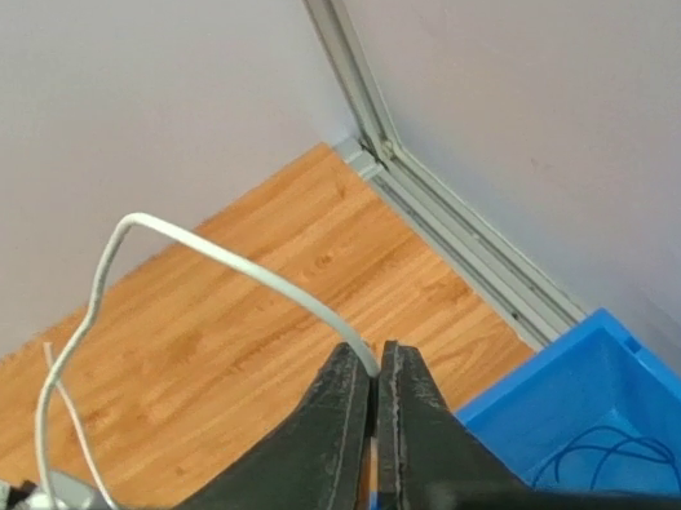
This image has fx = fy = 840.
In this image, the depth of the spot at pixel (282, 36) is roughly 0.838 m.
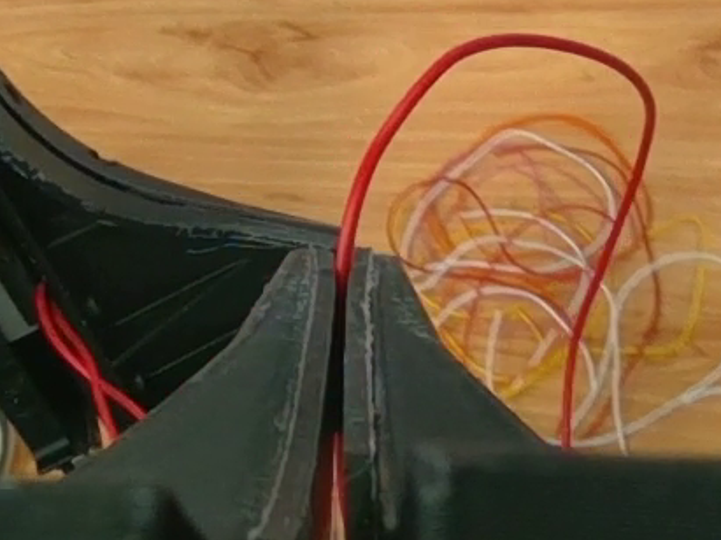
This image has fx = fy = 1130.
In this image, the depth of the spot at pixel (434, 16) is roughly 0.750 m.
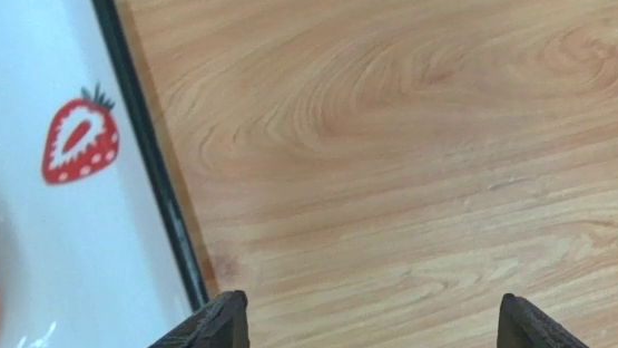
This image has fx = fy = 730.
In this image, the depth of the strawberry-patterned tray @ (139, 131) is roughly 0.305 m.
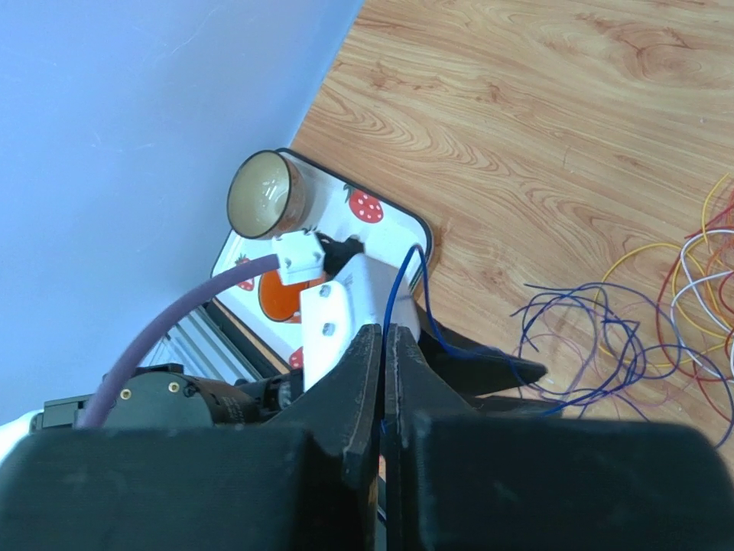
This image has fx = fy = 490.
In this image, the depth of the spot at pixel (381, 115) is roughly 0.686 m.
